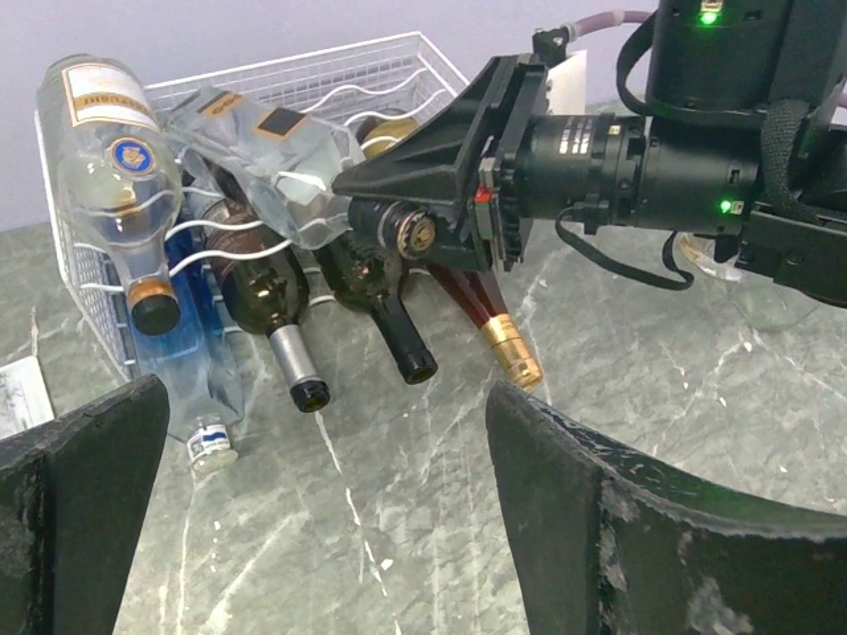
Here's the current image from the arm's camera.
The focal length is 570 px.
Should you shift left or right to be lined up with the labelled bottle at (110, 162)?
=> left
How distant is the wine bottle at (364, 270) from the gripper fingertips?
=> 0.35 m
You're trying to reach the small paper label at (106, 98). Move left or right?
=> left
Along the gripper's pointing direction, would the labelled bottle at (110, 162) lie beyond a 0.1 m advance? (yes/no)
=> yes
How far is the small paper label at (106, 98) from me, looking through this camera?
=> 0.42 m
